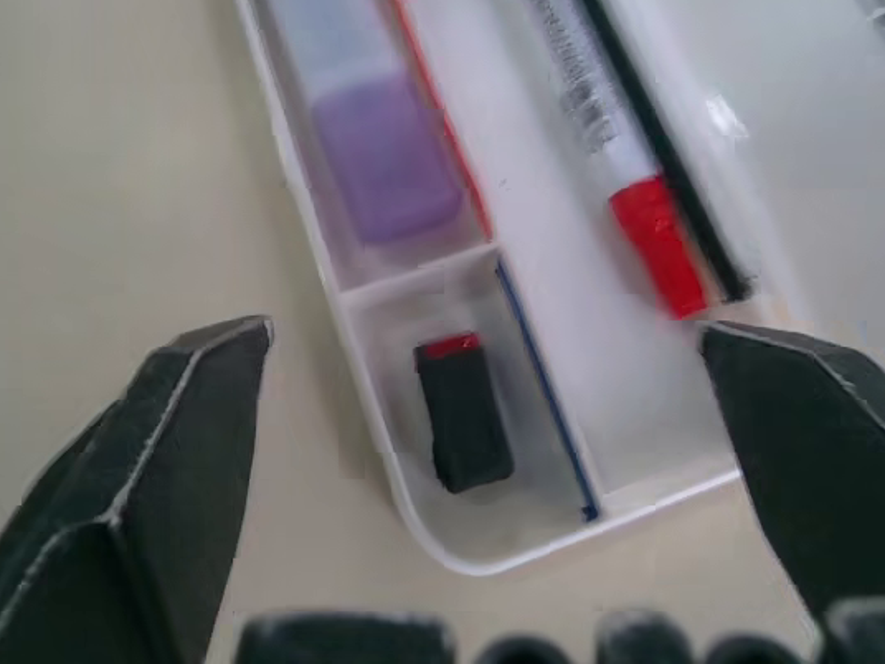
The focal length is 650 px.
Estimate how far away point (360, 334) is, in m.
0.149
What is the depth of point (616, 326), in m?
0.149
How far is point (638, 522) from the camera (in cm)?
13.5
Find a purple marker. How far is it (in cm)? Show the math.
Position in the image: (375, 128)
Opposite edges: (294, 66), (386, 30)
Span in the image = √((386 - 294)² + (66 - 30)²) = 99 px
Actual span ≈ 2.5 cm
Distance = focal length × actual span / span in the image = 650 × 2.5 / 99 = 16.4 cm
